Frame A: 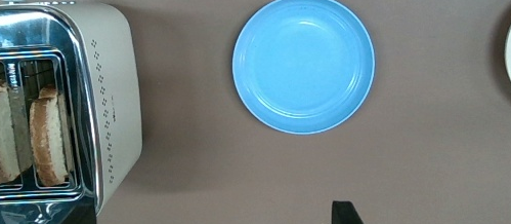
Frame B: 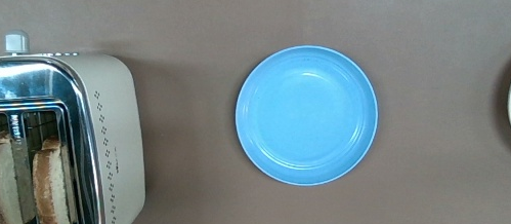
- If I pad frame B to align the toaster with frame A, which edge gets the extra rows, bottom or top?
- bottom
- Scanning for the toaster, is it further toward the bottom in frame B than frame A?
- yes
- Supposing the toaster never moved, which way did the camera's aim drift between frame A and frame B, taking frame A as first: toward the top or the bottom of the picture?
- the top
